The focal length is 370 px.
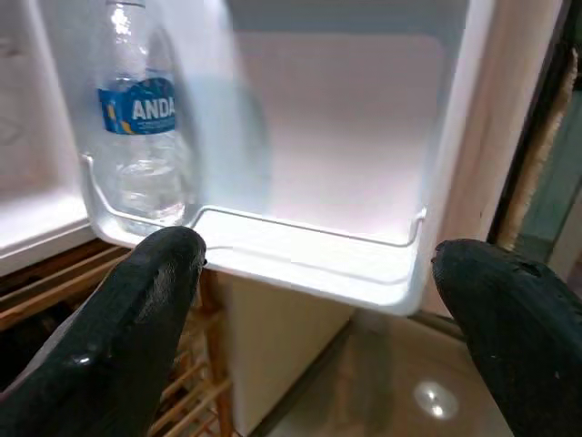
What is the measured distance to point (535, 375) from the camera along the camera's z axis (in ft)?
0.220

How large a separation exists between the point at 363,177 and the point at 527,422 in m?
0.234

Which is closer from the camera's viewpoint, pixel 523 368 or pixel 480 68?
pixel 523 368

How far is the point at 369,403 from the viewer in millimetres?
897

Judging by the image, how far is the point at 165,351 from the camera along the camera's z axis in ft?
0.247

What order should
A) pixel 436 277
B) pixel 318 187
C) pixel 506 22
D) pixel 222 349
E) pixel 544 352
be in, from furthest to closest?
pixel 222 349
pixel 318 187
pixel 506 22
pixel 436 277
pixel 544 352

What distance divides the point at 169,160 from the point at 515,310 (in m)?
0.314

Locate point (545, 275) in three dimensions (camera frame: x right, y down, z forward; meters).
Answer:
(0.050, 0.012, 0.072)

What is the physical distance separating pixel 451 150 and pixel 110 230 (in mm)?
308

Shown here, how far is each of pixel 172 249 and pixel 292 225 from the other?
0.258 m

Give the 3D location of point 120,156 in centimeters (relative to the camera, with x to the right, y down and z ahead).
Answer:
(-15.2, -5.2, 33.0)

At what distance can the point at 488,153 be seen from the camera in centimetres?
22.4

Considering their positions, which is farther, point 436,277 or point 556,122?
point 556,122

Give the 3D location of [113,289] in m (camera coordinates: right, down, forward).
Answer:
(-0.032, 0.014, 0.066)

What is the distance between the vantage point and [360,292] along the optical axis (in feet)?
0.911

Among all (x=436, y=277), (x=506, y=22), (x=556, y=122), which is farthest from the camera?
(x=556, y=122)

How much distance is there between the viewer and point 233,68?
30.2 cm

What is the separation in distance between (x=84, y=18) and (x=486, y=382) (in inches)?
13.75

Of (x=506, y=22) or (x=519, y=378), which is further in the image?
(x=506, y=22)

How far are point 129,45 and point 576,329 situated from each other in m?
0.336

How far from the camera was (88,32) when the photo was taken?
294mm

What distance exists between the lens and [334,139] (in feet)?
0.957

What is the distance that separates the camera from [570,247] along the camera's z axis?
0.861 meters
